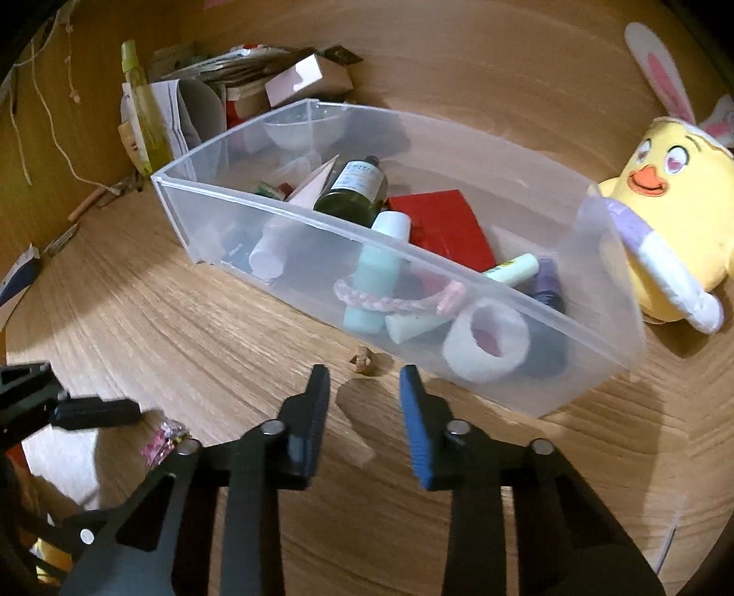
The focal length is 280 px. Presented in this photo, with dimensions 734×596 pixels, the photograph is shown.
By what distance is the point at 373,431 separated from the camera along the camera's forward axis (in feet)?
0.398

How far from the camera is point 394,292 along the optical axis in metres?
0.102

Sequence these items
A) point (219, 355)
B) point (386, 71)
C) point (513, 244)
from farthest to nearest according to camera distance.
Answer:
point (386, 71) > point (513, 244) > point (219, 355)

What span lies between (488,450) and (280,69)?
341 mm

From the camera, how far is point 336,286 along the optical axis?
0.120 meters

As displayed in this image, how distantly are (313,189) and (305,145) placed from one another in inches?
3.07

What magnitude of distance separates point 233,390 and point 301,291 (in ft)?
0.209

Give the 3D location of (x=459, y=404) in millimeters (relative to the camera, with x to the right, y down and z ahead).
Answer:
(48, 50, 128)

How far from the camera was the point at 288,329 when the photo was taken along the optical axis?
15.6 centimetres

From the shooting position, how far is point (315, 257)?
0.111 meters

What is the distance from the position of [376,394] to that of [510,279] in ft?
0.328

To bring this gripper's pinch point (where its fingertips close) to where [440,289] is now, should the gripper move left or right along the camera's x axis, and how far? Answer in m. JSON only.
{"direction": "right", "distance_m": 0.024}

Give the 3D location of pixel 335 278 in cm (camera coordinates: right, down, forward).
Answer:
(-1.1, -1.0, 11.5)

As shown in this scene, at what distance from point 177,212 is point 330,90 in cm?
21.8

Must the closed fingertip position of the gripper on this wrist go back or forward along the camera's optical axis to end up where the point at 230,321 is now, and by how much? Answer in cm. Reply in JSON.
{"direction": "forward", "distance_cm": 2.9}

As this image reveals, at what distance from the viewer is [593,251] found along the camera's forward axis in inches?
5.23

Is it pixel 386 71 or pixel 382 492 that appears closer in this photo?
pixel 382 492

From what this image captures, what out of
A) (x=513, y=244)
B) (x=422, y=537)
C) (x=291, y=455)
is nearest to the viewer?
(x=291, y=455)

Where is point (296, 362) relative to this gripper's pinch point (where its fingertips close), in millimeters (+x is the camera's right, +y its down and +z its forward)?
(-35, -6, 13)

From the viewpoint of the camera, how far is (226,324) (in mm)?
156

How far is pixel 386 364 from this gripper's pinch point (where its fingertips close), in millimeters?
18

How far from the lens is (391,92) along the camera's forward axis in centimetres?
25.7

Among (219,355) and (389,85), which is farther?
(389,85)

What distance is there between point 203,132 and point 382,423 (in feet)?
1.083

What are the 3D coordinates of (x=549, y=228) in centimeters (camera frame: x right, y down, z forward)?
(15.3, -6.2, 18.8)

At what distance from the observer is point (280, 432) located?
0.235 ft
